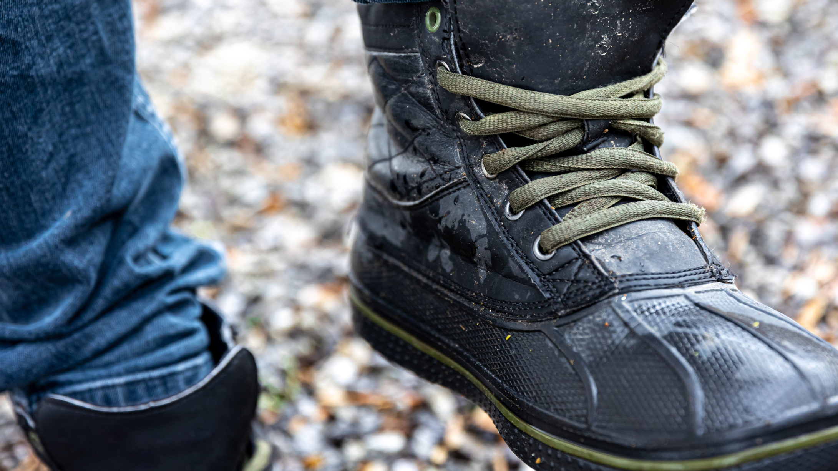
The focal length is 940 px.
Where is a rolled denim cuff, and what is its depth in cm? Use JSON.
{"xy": [133, 385], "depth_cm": 44.6}
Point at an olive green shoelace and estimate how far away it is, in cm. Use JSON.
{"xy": [578, 171], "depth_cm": 40.7}
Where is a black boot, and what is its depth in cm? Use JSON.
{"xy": [579, 243], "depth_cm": 39.6}
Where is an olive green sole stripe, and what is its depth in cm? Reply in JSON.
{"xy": [624, 461], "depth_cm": 36.5}
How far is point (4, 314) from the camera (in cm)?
44.0
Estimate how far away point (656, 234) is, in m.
0.397
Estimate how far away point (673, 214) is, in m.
0.405
